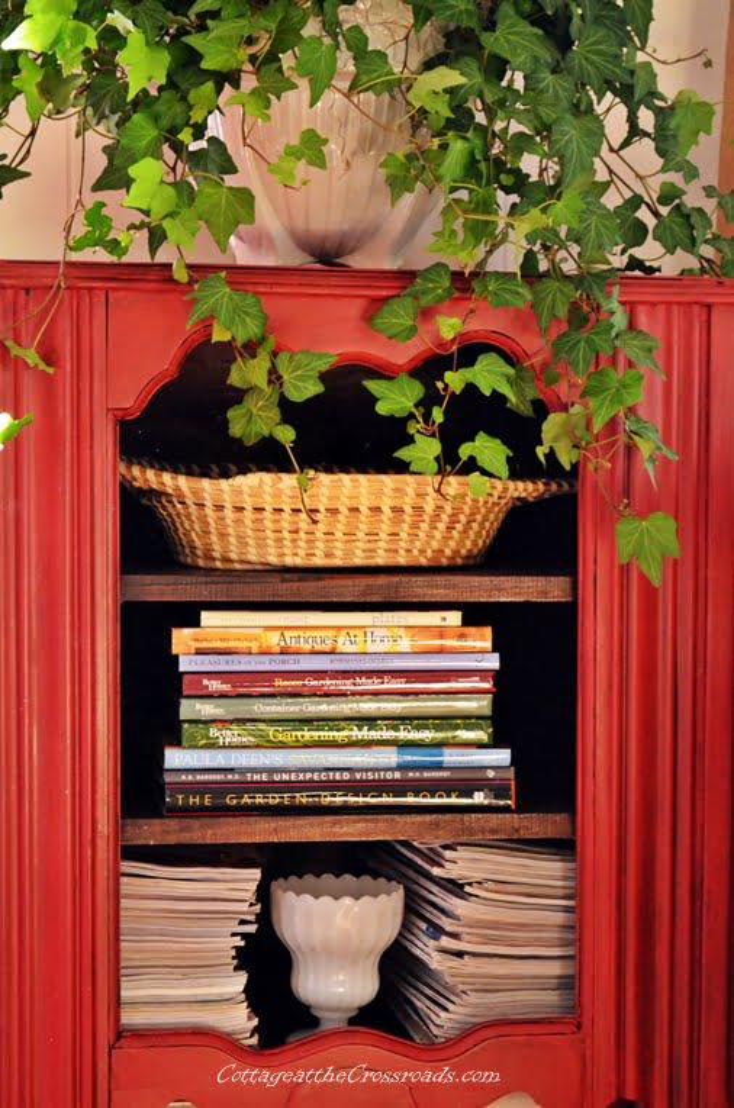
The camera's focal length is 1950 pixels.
* **the white ceramic vase at (335, 939) span across:** 0.4ft
* **the wooden shelf board at (343, 585) length estimate:** 1.2ft
* **bigger object the hardcover book at (341, 775) | the lower cabinet shelf at (344, 828):** the lower cabinet shelf
* **the wicker basket max extent:** 1.2ft
* **camera-to-white ceramic vase at (335, 939) distance:** 5.5ft
